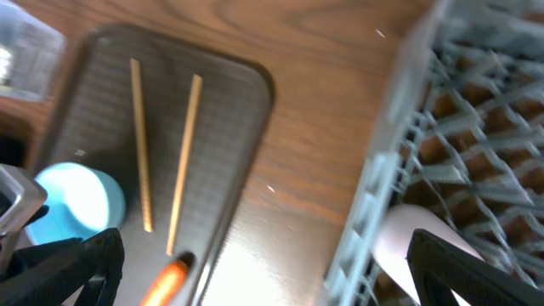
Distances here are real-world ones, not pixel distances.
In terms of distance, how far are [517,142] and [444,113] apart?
7.7 cm

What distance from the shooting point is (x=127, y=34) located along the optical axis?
40.2 cm

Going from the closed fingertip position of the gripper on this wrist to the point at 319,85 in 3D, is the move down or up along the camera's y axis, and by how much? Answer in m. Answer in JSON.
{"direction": "up", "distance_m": 0.120}

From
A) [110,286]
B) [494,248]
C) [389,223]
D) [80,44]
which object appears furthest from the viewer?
[80,44]

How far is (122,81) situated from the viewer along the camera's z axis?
1.303 feet

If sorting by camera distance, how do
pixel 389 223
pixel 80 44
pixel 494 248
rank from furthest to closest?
pixel 80 44 → pixel 494 248 → pixel 389 223

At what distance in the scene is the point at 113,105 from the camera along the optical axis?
39.6 cm

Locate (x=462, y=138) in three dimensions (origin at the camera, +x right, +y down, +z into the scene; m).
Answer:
(0.221, -0.014, 0.312)

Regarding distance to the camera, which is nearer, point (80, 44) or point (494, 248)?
point (494, 248)

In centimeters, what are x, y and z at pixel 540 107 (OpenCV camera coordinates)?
(30.0, -4.9, 30.4)

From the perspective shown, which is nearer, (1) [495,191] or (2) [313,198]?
(1) [495,191]

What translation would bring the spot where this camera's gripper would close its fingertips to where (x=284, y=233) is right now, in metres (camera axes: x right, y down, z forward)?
(0.019, 0.068, 0.252)

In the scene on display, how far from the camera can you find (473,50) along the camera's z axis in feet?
1.019

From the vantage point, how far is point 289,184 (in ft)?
1.149

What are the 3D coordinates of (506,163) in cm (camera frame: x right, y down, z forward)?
(25.5, 1.3, 29.4)

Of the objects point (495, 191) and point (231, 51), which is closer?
point (495, 191)

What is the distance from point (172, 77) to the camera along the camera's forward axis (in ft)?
1.263

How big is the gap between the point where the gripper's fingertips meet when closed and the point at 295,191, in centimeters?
25.6

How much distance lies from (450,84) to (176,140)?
343mm

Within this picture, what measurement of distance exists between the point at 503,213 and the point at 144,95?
1.515 ft

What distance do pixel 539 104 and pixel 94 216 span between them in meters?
0.566

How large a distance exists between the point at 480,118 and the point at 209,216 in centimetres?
34.4

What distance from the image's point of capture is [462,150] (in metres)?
0.312

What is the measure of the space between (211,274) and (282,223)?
115mm

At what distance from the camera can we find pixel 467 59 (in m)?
0.316

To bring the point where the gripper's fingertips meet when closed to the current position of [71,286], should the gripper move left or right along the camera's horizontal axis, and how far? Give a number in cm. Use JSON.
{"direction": "left", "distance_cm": 4.7}

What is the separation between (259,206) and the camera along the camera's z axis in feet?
1.161
